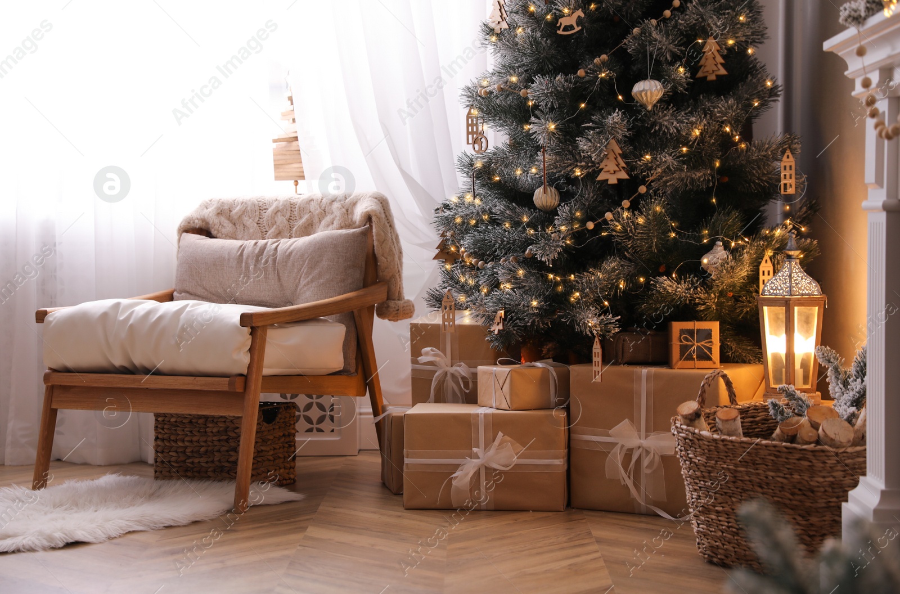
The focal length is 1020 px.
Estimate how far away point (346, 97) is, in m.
3.002
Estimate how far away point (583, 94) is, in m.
2.389
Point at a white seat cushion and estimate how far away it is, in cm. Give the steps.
Pixel: (184, 340)
Endpoints: (43, 334), (340, 347)
Size in the image = sqrt((340 - 43)^2 + (347 - 334)^2) = 297 px
Physical size: about 68.6 cm
Distance from the camera = focal length * physical size / size in the image = 1020 * 68.6 / 297 = 235.6 cm
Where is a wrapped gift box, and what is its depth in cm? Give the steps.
Pixel: (637, 434)
Endpoints: (572, 497), (736, 364)
Size in the image = sqrt((736 - 572)^2 + (497 - 364)^2) = 211 px
Physical size: about 46.6 cm
Distance from the camera = focal length * physical size / size in the image = 1020 * 46.6 / 211 = 225.3 cm
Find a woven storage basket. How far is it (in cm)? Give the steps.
Pixel: (759, 475)
Endpoints: (679, 459), (845, 500)
Size in the image = sqrt((845 - 679)^2 + (500 - 459)^2) = 171 px
Physical size: about 31.6 cm
Distance from the camera = focal length * physical size / size in the image = 1020 * 31.6 / 171 = 188.5 cm
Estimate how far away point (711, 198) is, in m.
2.369
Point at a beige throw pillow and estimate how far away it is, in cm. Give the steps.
Pixel: (275, 272)
Endpoints: (176, 266), (362, 279)
Size in the image = sqrt((362 - 176)^2 + (279 - 266)^2) = 186 px
Physical size: about 48.8 cm
Distance from the camera = focal length * physical size / size in the image = 1020 * 48.8 / 186 = 267.6 cm
